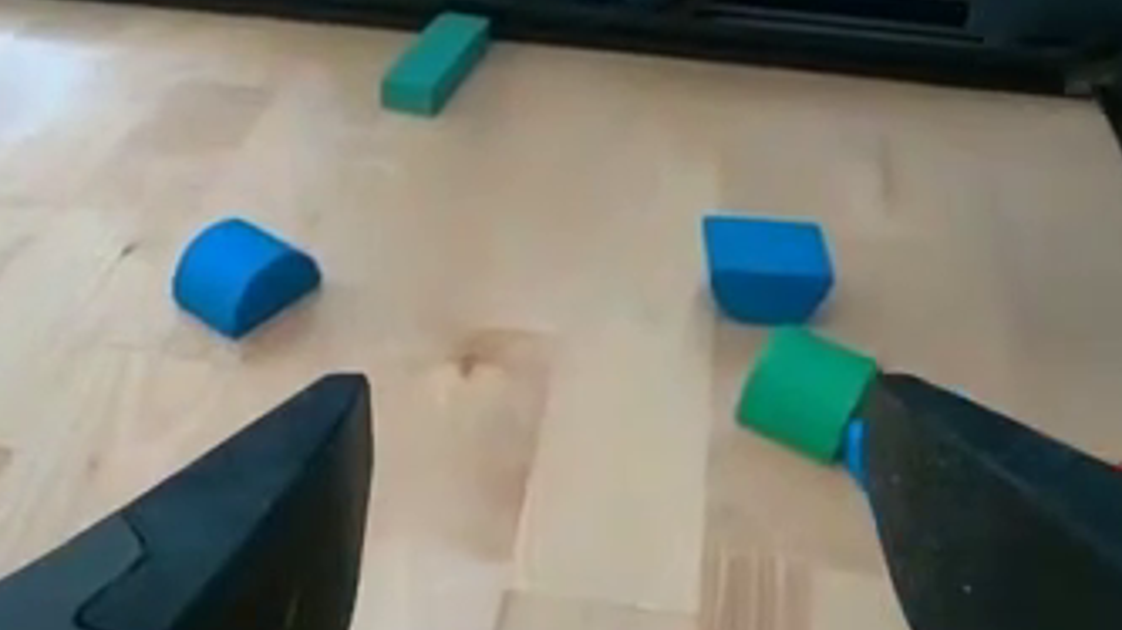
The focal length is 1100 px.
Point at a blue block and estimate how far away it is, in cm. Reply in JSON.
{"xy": [766, 261], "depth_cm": 34.3}
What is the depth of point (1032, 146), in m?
0.45
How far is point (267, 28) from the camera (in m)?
0.52
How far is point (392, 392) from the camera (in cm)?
32.2
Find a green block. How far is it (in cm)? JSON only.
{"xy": [803, 389], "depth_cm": 30.3}
